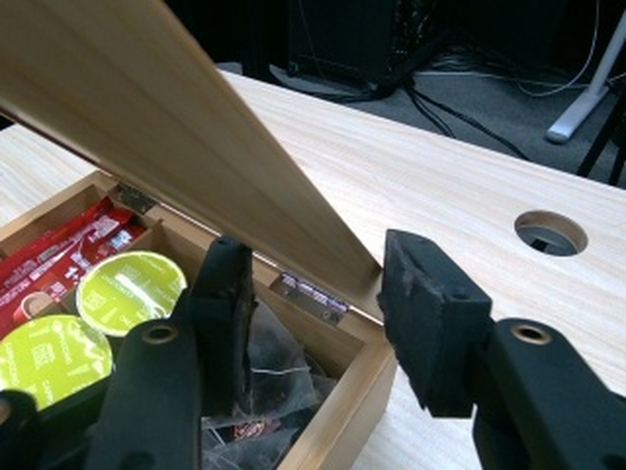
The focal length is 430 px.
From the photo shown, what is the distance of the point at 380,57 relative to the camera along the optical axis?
5.457ft

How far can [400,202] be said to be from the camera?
36.7cm

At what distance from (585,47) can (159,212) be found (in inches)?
80.88

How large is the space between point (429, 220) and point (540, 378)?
300 mm

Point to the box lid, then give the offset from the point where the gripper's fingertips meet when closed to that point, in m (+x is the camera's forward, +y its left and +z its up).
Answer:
(161,126), offset (-0.066, 0.017, 0.019)

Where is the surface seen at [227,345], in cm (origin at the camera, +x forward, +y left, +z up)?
(7.1, 1.4, -1.9)

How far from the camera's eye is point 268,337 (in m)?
0.187

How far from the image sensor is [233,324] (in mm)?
72

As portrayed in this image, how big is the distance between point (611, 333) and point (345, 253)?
0.262 m

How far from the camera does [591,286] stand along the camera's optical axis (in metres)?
0.302

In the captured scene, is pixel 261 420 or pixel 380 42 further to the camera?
pixel 380 42

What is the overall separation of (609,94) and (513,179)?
179.8cm

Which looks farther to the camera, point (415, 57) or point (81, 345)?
point (415, 57)

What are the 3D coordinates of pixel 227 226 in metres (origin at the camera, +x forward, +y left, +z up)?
(0.063, 0.013, 0.001)

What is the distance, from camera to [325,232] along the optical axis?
81mm

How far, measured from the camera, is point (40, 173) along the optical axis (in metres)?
0.408

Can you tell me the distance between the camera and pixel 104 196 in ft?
0.857

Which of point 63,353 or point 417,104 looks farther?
point 417,104
